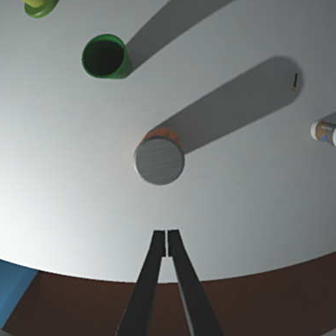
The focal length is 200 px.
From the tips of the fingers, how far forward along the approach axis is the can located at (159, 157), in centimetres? About 16.1 cm.
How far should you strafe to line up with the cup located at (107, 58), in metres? 0.100 m to the left.
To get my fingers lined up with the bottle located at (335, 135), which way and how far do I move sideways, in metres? 0.328 m to the right.
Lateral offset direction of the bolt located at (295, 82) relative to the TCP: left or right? Right.
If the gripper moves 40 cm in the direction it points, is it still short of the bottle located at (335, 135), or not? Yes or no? No.
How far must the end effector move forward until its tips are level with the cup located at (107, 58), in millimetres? About 245 mm.
